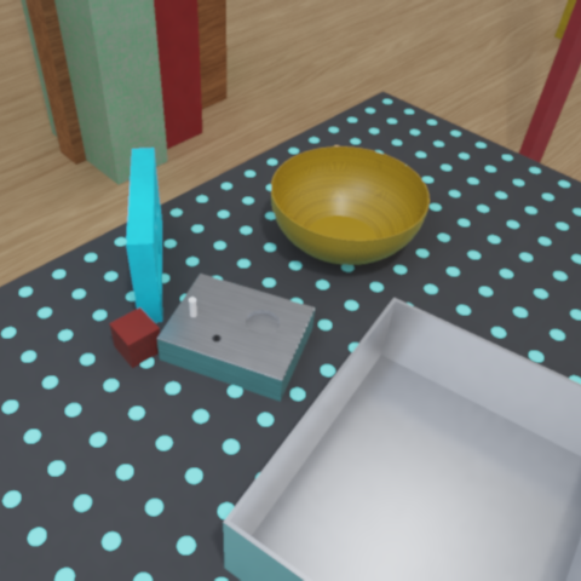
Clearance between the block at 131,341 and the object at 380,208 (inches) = 6.2 in
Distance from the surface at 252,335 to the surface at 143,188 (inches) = 6.6 in
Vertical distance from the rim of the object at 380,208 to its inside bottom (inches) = 2.4 in
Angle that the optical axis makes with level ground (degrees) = 45 deg
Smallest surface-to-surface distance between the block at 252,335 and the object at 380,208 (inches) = 2.3 in
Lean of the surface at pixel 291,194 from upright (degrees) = 34 deg
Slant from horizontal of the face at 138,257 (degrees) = 90 deg
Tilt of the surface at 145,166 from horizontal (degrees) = 0 deg
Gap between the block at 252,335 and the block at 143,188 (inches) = 0.7 in
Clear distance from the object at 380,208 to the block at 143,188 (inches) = 4.4 in
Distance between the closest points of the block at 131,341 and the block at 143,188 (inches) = 0.4 in
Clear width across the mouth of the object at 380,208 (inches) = 6.0 in
